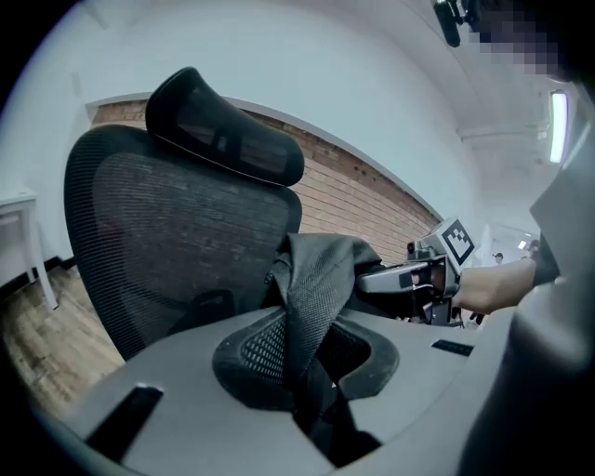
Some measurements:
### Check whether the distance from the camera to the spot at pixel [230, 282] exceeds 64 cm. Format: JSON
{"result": false}

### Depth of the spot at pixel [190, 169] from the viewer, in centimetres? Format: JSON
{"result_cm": 18.4}

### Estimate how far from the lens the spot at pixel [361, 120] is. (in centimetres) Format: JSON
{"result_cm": 67.9}

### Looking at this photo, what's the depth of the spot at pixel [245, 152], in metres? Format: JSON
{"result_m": 0.251}

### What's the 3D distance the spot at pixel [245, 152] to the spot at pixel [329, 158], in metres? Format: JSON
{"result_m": 0.734}

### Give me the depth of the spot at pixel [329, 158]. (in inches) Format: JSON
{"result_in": 32.5}

